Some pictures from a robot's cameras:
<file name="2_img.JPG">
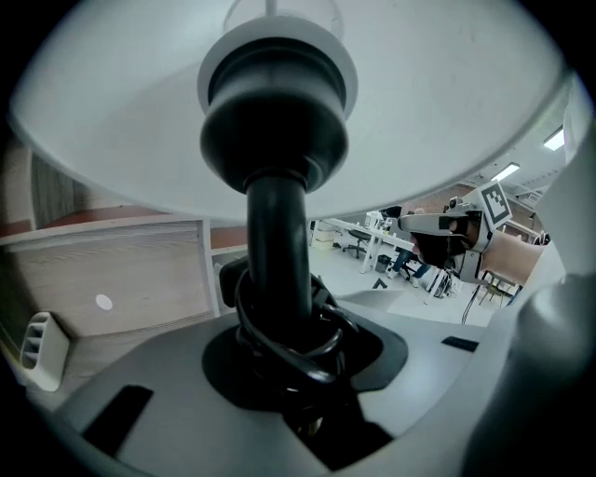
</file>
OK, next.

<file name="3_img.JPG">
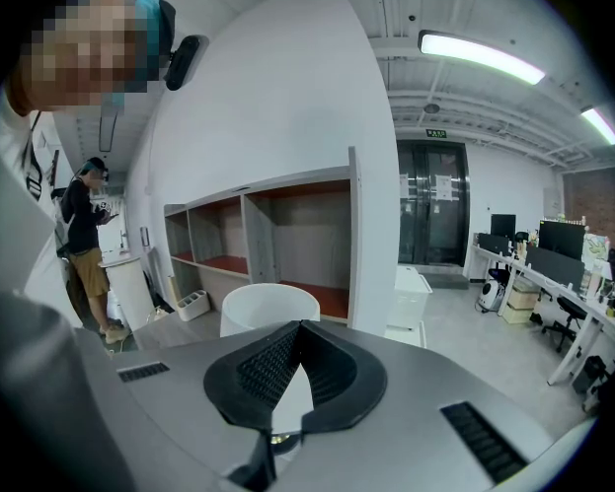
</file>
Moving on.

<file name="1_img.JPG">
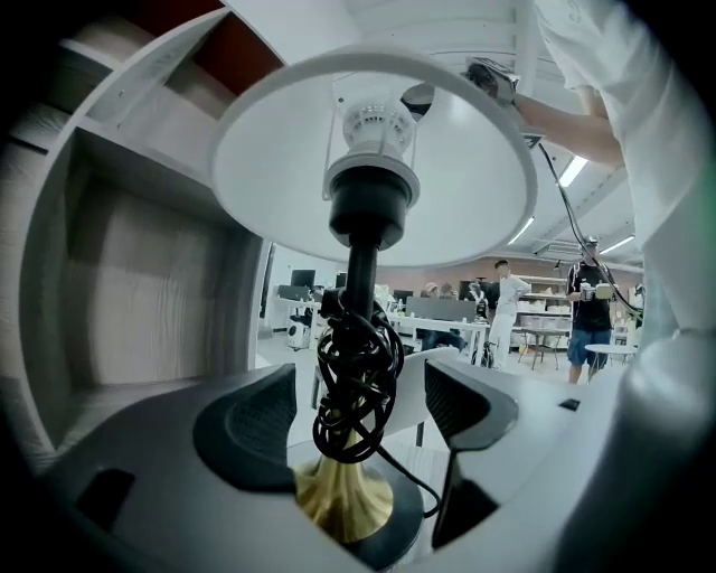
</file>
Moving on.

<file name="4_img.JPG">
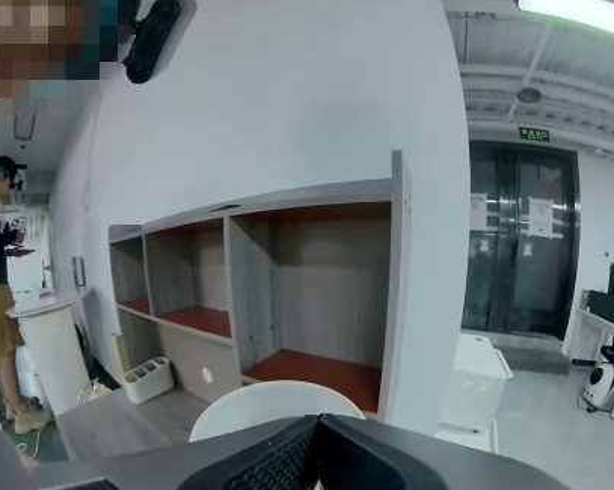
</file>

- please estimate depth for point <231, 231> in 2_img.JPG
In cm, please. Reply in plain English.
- The depth at point <231, 231> in 2_img.JPG is 36.8 cm.
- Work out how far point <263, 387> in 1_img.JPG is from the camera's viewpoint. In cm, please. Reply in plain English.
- The distance from the camera to point <263, 387> in 1_img.JPG is 6.6 cm.
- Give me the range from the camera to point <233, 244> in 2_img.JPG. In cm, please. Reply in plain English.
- The depth of point <233, 244> in 2_img.JPG is 30.6 cm.
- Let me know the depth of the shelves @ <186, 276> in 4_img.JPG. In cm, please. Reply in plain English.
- Looking through the camera, the shelves @ <186, 276> in 4_img.JPG is about 63.4 cm away.
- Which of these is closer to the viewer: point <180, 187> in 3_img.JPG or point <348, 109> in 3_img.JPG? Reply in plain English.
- The nearer to the camera, of point <180, 187> in 3_img.JPG and point <348, 109> in 3_img.JPG, is point <348, 109> in 3_img.JPG.
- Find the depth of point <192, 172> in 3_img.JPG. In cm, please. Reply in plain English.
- Measured from the camera, point <192, 172> in 3_img.JPG is 63.3 cm away.
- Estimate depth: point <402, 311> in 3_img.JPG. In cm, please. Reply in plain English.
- Point <402, 311> in 3_img.JPG appears at a camera distance of 78.7 cm.
